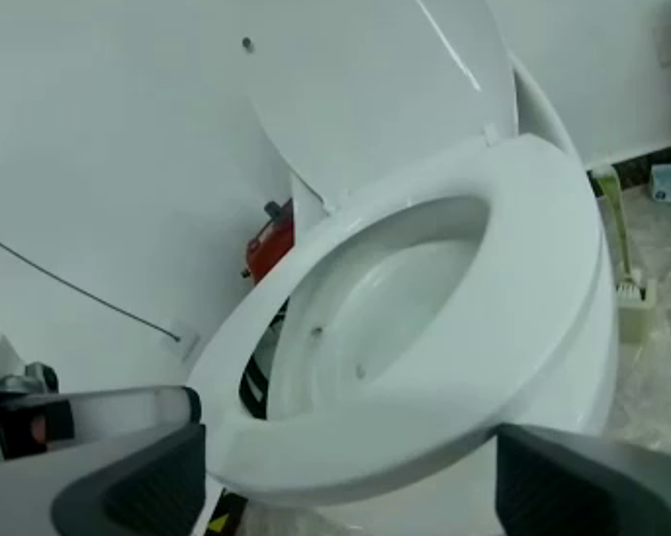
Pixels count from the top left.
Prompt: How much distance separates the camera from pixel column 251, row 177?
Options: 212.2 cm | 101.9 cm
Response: 101.9 cm

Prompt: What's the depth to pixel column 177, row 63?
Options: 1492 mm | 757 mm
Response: 757 mm

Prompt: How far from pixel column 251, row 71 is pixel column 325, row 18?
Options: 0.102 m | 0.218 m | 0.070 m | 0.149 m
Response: 0.149 m

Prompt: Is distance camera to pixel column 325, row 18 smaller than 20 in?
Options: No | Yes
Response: Yes

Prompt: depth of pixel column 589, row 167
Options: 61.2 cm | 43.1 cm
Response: 61.2 cm

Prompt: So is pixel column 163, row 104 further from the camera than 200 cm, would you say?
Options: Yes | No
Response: No

